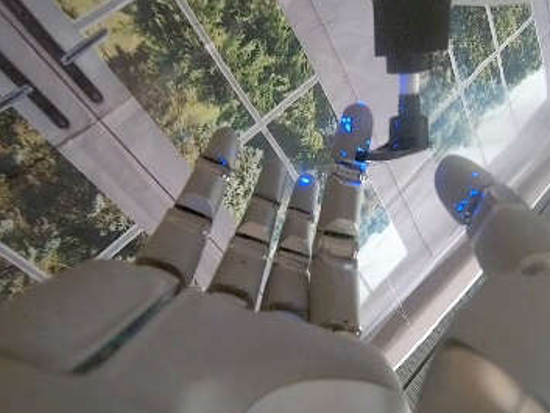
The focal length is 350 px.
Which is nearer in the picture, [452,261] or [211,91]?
[211,91]

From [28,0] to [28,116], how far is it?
10.5 cm

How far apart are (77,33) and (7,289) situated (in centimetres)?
27.9

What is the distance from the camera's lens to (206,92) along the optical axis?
0.498 meters

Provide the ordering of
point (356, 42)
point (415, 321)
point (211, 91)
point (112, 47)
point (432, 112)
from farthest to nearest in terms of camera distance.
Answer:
point (415, 321), point (432, 112), point (356, 42), point (211, 91), point (112, 47)

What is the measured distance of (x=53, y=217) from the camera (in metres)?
0.465

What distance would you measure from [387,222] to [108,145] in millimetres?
468

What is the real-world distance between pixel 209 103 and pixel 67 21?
0.157 metres

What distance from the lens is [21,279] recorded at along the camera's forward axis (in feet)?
1.533

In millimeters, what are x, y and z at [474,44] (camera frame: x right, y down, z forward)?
(396, -298, 646)

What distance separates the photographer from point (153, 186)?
1.631 ft

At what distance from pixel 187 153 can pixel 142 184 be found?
0.067 metres

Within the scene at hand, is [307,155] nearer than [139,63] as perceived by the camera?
No

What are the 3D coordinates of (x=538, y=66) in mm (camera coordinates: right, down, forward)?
(611, -304, 727)

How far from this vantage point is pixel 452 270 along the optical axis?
2.390 ft

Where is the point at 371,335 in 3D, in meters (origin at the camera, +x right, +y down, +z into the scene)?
(0.209, 0.257, 0.707)

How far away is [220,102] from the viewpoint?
0.506 meters

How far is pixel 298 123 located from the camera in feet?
1.814

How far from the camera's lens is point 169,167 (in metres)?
0.500

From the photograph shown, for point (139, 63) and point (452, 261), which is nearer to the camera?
point (139, 63)

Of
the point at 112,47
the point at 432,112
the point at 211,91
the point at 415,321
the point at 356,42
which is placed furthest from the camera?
the point at 415,321

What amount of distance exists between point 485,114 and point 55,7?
28.67 inches

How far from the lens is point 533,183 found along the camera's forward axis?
799 millimetres
